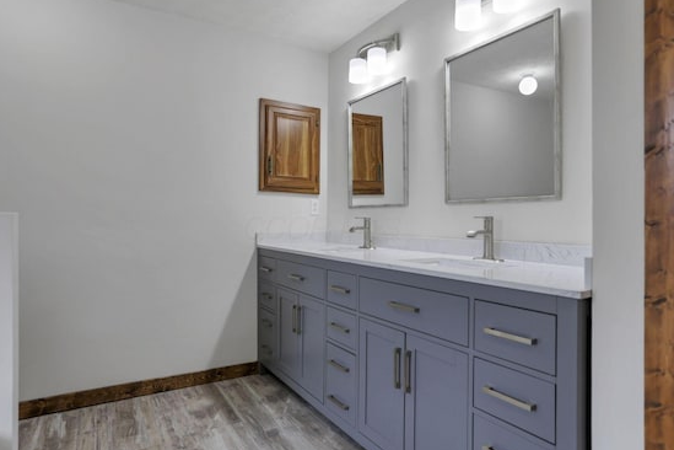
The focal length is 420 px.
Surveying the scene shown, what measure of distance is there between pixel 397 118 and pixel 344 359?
1450 mm

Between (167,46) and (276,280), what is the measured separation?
5.29 ft

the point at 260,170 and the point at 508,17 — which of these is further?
the point at 260,170

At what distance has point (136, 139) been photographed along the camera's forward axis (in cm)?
245

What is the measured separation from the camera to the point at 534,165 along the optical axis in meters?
1.83

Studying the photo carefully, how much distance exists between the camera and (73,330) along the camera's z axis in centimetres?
229

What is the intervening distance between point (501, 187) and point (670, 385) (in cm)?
111

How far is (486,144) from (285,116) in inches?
58.7

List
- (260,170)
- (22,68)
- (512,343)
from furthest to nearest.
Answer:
(260,170)
(22,68)
(512,343)

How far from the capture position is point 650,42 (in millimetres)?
1048

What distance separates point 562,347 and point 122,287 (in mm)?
2288

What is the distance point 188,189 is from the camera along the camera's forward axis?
262cm

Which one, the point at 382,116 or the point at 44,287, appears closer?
the point at 44,287

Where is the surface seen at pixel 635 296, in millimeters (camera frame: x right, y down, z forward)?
(734, 177, 1054)

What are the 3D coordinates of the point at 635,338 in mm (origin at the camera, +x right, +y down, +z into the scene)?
(728, 278, 1046)

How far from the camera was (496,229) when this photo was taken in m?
2.01

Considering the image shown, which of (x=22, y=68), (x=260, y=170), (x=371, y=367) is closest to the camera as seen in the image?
(x=371, y=367)

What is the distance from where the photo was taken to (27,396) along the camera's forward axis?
85.7 inches

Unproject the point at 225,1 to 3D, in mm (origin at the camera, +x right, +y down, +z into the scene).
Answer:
(-660, -1310, 2432)

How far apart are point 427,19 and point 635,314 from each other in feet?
6.21

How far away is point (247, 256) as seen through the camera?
285 cm

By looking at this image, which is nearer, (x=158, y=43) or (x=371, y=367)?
(x=371, y=367)

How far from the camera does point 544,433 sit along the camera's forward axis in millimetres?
1163
